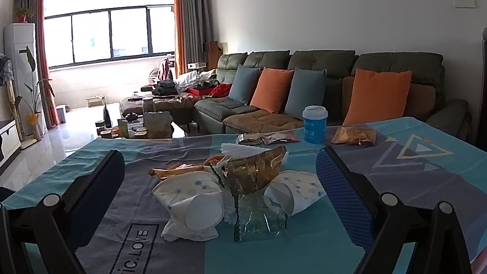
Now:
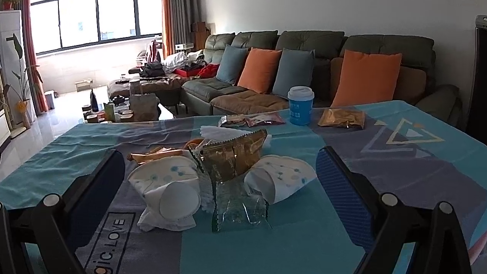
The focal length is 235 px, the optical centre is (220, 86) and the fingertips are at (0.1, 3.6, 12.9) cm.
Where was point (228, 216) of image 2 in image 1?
[250, 227]
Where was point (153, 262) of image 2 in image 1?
[178, 270]
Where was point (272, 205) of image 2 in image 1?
[290, 217]
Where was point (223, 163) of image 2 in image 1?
[245, 178]
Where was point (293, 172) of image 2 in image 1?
[310, 186]
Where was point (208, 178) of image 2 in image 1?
[229, 192]
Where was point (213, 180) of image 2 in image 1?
[235, 194]
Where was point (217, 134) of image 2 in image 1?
[237, 151]
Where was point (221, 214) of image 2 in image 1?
[243, 225]
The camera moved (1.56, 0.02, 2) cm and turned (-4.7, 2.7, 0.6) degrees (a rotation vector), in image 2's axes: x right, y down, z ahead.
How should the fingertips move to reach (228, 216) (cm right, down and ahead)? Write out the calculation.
Match in image 1: (250, 227)
Lens distortion: too large to triangulate
Estimated depth ≈ 23.7 cm
Right of the camera ≈ 1.0 cm
Down from the camera ≈ 14.7 cm
From the fingertips = (right, down, depth) - fingertips = (1.0, 14.7, 23.7) - (0.1, 3.6, 12.9) = (0.9, 11.1, 10.8) cm
Between the fingers? no
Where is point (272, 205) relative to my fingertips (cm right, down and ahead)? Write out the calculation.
Match in image 1: (290, 217)
Lens distortion: too large to triangulate
Estimated depth ≈ 25.6 cm
Right of the camera ≈ 6.4 cm
Down from the camera ≈ 14.6 cm
From the fingertips = (right, down, depth) - fingertips = (6.4, 14.6, 25.6) - (0.1, 3.6, 12.9) = (6.3, 11.0, 12.7) cm
Between the fingers? no
